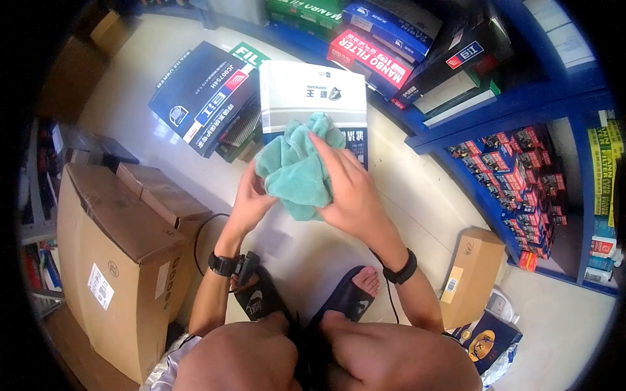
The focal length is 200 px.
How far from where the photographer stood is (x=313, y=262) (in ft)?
1.783

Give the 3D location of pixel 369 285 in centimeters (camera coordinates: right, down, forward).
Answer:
(12.8, 23.5, 53.0)

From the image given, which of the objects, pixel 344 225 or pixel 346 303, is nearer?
pixel 344 225

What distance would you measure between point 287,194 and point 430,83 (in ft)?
1.162

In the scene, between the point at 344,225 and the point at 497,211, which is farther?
the point at 497,211

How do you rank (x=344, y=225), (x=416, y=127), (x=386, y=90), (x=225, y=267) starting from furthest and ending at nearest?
(x=416, y=127) → (x=386, y=90) → (x=225, y=267) → (x=344, y=225)

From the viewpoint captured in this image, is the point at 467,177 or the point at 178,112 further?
the point at 467,177

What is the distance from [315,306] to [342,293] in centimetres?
10.2

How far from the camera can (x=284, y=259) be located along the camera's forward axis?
53.4cm

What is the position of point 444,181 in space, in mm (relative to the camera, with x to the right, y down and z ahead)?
(414, -75, 600)

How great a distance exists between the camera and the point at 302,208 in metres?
0.319

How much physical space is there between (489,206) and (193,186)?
0.980 meters

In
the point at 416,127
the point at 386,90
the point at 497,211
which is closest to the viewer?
the point at 386,90

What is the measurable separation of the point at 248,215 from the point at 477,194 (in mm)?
710

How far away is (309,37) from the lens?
407 millimetres

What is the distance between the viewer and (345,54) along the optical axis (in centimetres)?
35.2

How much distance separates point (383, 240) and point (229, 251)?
0.252 metres

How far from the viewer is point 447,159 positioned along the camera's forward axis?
1.685 ft

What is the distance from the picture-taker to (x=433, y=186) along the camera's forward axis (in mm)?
590

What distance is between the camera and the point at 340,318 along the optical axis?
17.71 inches

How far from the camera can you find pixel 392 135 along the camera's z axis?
56.8cm

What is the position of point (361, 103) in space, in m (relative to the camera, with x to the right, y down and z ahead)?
(0.080, -0.218, 0.392)

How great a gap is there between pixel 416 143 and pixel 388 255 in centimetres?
40.1
